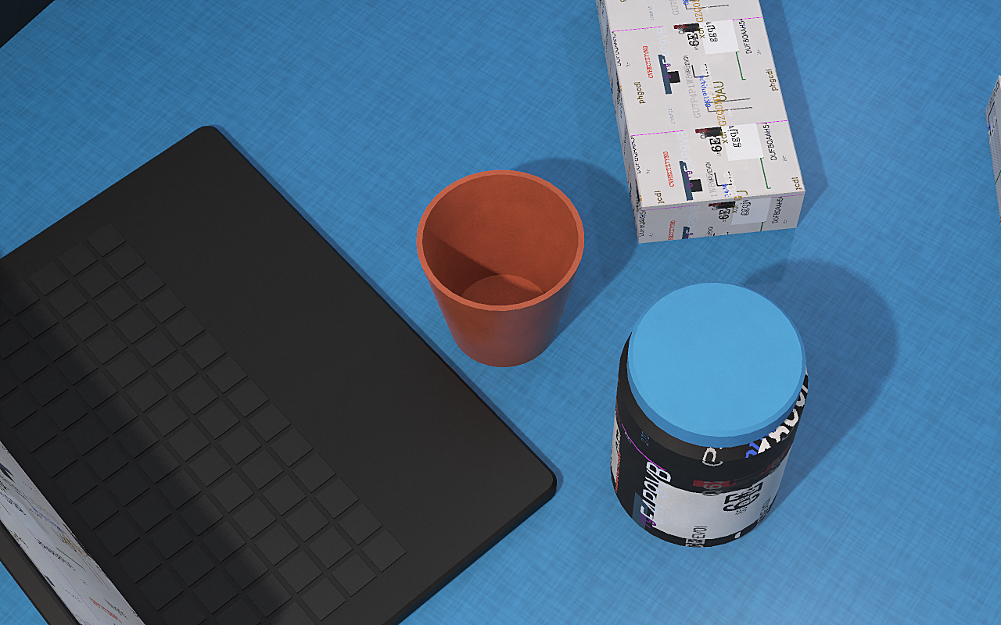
From where this photo was taken, how far away is the laptop at (231, 418)? -> ~0.835 metres
Okay, the cup at (500, 262) versus the jar at (706, 412): which one's closer to the camera? -> the jar
Let me know the depth of the surface at (25, 30). -> ~0.988 metres
Checking: how far is the surface at (751, 480) from my camera right now? -> ~0.740 metres
Where along the depth axis is the surface at (605, 115), counting from the camera? -> ~0.946 metres
In this picture, how far from the camera is the surface at (118, 155)? -> ~0.938 metres
Depth to the surface at (297, 583), please. -> ~0.788 metres
how far apart the laptop at (231, 418) and the cup at (500, 262) -> ~0.168 metres
